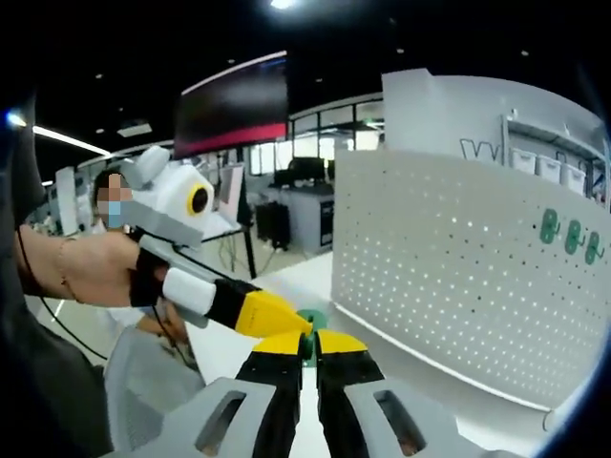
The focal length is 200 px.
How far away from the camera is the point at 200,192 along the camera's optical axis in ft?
0.484

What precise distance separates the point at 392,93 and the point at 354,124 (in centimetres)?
143.4

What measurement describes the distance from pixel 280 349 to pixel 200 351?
1.260 feet

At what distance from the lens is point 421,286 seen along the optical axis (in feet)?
0.984

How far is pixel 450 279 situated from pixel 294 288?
42.2 centimetres

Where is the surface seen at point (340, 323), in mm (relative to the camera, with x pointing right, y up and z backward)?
(73, -204, -435)

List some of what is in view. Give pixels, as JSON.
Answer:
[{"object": "hook assembly", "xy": [310, 319]}]

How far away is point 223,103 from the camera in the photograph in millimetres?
593

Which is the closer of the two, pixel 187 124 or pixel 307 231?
pixel 187 124

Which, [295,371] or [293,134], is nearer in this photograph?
[295,371]

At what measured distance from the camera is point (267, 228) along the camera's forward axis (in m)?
2.786

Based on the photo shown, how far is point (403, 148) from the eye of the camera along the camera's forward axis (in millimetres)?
2322

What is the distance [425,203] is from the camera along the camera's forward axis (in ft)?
0.881

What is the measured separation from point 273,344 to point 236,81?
81.7cm

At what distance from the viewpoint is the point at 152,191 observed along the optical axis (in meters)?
0.117

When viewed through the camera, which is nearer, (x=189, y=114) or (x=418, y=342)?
(x=418, y=342)

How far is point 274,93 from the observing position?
53.2cm

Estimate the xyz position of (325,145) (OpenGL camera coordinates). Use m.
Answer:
(0.362, 2.047, -4.249)
